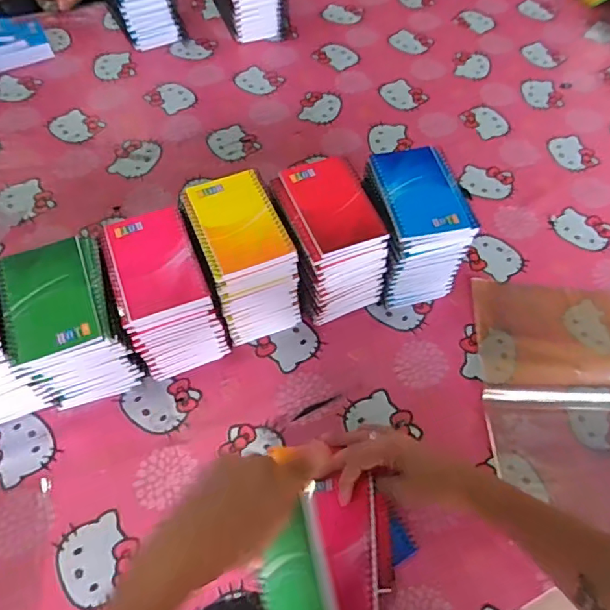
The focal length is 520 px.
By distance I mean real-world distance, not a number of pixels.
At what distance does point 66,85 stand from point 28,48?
0.11m

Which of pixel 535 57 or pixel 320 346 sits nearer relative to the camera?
pixel 320 346

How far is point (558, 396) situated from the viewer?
627 millimetres

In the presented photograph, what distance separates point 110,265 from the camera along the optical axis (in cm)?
54.7

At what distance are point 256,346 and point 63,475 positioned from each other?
0.820 ft

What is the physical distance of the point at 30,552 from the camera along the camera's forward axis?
1.752 feet

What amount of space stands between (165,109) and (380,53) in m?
0.43

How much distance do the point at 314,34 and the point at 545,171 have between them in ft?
1.76

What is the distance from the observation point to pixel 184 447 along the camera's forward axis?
1.930 ft

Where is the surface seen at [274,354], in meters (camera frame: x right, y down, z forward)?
(-0.037, 0.061, 0.645)

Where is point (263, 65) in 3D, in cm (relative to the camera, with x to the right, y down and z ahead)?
(-7.8, -45.3, 95.8)

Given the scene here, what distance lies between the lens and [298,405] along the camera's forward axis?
2.006 feet

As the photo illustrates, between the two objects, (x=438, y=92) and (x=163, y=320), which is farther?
(x=438, y=92)

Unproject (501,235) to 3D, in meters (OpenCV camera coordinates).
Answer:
(0.295, -0.105, 0.760)

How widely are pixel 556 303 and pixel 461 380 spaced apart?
0.18 meters

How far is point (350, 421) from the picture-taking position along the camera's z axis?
601mm

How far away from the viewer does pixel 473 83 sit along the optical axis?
94.2cm

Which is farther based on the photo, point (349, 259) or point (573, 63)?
point (573, 63)

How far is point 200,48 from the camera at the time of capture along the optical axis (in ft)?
3.23

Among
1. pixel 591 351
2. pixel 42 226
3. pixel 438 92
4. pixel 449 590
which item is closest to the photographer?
pixel 449 590

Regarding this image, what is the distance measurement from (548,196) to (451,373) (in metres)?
0.36

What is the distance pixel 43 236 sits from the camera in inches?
28.98

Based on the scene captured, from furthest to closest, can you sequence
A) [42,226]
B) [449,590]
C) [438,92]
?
[438,92], [42,226], [449,590]
